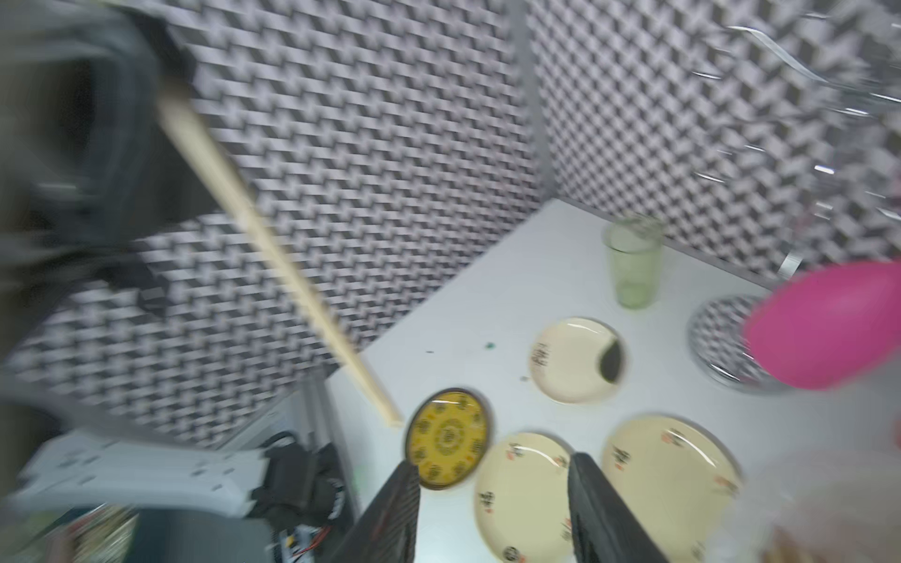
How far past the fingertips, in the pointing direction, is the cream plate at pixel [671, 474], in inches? 7.7 inches.
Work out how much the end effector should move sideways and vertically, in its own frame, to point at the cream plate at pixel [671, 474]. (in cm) Right 23.8 centimeters and down 26.8 centimeters.
